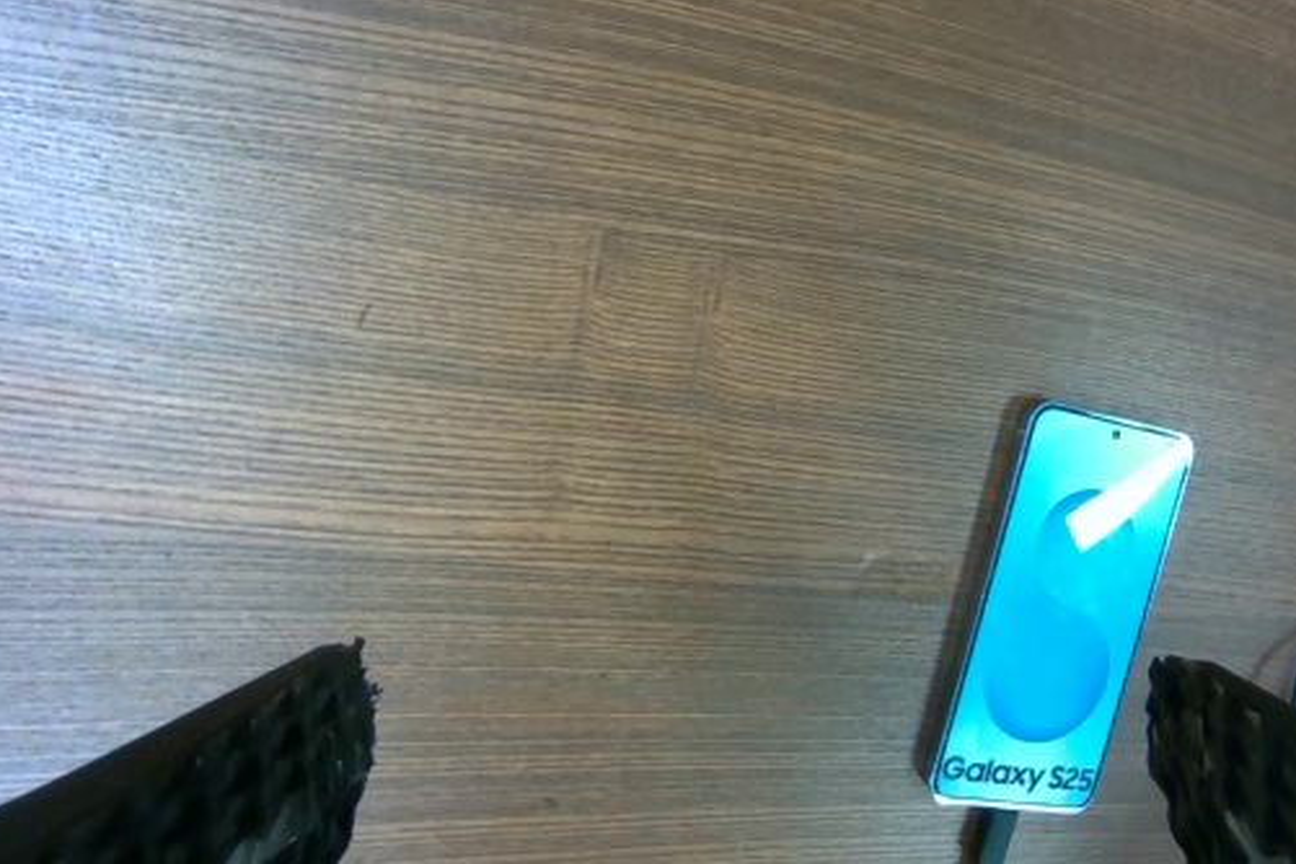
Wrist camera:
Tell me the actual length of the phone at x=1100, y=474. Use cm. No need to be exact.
15
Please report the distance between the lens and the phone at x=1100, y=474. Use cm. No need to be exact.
30
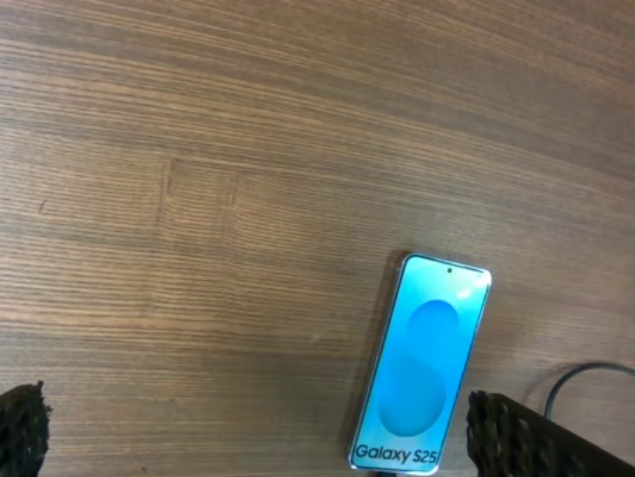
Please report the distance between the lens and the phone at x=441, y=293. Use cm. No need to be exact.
30
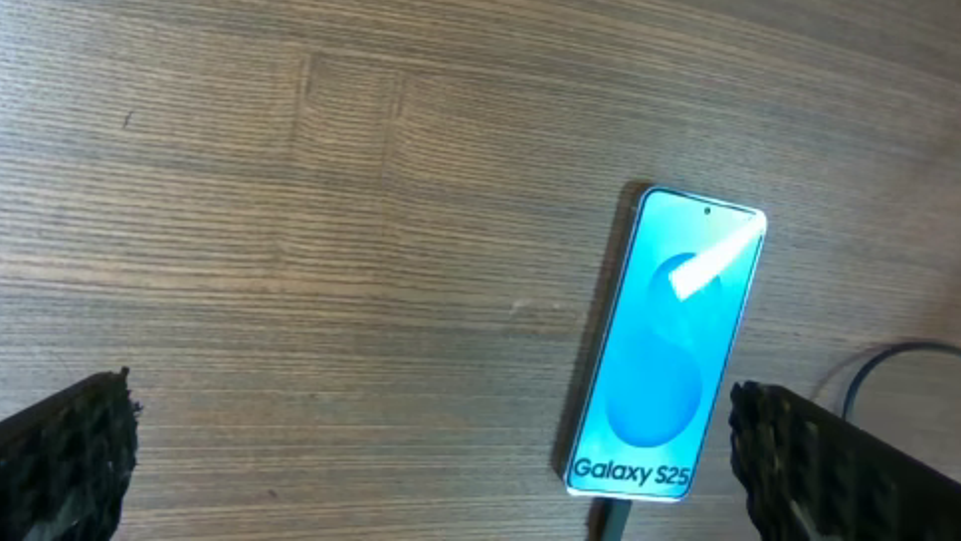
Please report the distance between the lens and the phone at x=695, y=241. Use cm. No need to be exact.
30
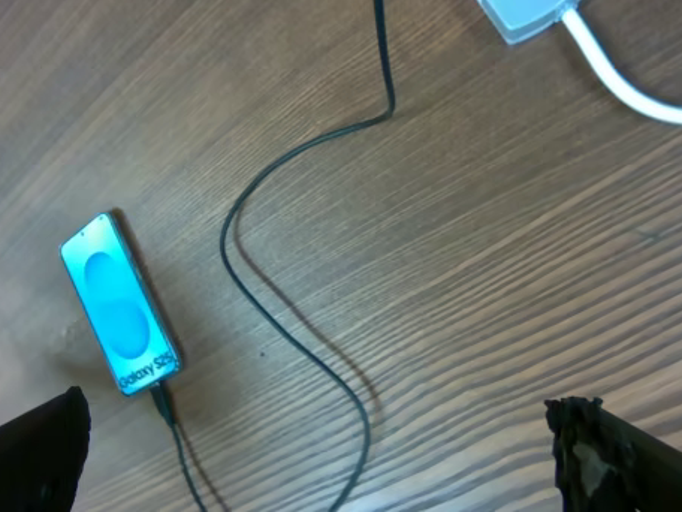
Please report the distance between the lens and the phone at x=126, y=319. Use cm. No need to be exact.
40
